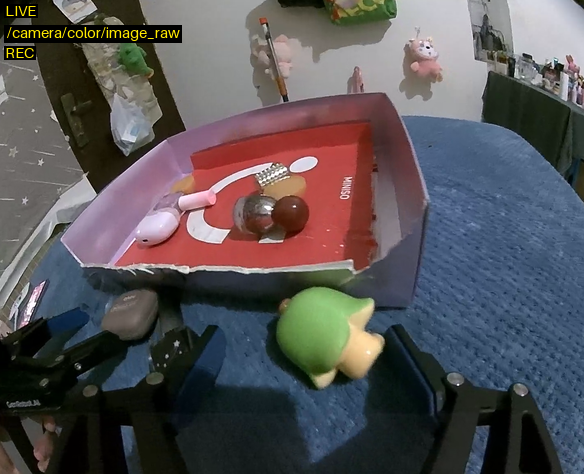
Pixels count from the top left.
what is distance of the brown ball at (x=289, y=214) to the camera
0.176 meters

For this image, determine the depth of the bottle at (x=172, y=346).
0.120 meters

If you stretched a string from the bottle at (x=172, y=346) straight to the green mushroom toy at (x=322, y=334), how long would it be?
0.087 meters

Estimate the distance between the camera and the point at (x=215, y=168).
0.338 meters

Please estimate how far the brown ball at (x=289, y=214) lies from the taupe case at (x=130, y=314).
0.135 meters

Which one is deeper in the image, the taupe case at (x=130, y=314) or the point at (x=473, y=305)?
The taupe case at (x=130, y=314)

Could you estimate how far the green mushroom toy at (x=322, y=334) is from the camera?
0.092 meters

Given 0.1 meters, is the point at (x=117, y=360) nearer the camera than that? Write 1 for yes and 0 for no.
0

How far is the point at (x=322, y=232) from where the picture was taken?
0.181 meters

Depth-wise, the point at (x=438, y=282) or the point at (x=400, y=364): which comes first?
The point at (x=400, y=364)

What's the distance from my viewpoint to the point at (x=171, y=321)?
0.141 meters

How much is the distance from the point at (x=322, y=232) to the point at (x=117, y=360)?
0.188 meters

